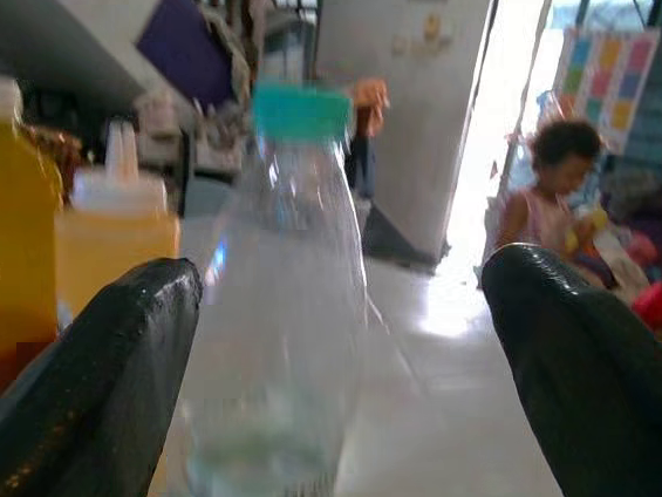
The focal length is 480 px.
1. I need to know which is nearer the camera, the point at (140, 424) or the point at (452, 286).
The point at (140, 424).
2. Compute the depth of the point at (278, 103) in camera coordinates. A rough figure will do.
0.14 meters.
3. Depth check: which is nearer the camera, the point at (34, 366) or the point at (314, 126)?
The point at (34, 366).
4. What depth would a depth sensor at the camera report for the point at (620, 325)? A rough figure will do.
0.07 meters.
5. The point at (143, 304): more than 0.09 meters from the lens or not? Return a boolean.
False
